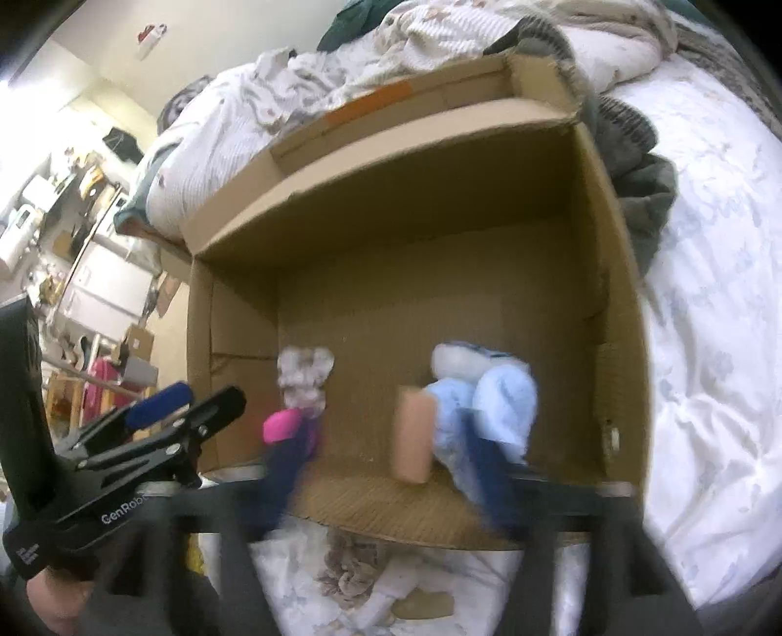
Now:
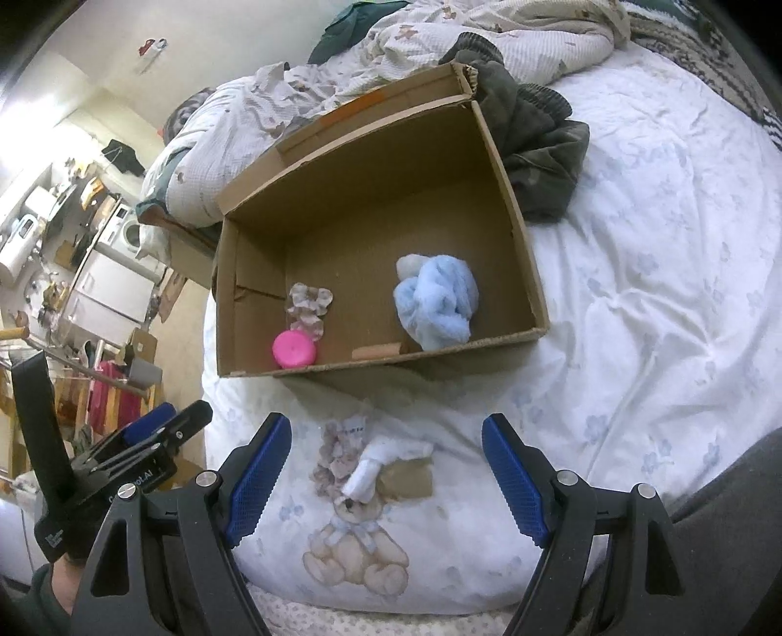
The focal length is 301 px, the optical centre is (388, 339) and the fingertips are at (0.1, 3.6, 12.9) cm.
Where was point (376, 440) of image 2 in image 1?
[393, 572]
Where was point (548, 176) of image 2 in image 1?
[637, 237]
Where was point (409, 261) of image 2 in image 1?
[454, 358]
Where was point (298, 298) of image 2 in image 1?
[289, 369]
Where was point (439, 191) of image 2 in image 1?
[489, 235]
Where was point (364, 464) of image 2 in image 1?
[378, 598]
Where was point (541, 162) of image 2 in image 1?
[633, 218]
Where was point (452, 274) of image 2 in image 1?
[517, 400]
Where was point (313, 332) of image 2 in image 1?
[311, 408]
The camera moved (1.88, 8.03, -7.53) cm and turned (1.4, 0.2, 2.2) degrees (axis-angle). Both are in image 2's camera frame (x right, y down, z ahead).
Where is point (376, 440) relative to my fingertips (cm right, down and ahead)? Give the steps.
In image 1: (393, 572)
Lens distortion: too large to triangulate
Depth ≈ 23.4 cm
Right of the camera ≈ -1.0 cm
Down from the camera ≈ 8.2 cm
From the fingertips = (right, down, depth) - fingertips = (-1.0, 8.2, 23.4) - (0.1, 3.6, 12.9) = (-1.1, 4.6, 10.5) cm
Is that point where the fingertips would close? no
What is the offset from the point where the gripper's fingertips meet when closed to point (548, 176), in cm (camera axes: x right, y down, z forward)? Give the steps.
In image 1: (637, 237)
Lens distortion: too large to triangulate
Depth ≈ 22.9 cm
Right of the camera ≈ 15.4 cm
Down from the camera ≈ -15.7 cm
From the fingertips = (right, down, depth) - fingertips = (15.4, -15.7, 22.9) - (0.1, 3.6, 12.9) = (15.3, -19.3, 10.0) cm
Is that point where the fingertips would close? no
